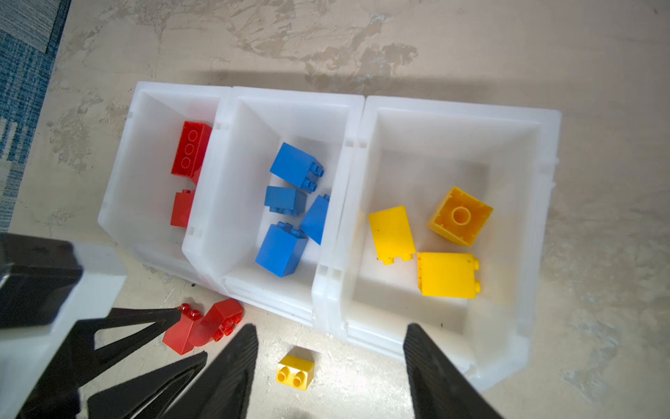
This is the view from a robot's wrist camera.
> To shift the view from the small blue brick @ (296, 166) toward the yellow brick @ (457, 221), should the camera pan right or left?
right
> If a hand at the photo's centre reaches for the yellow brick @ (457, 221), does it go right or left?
right
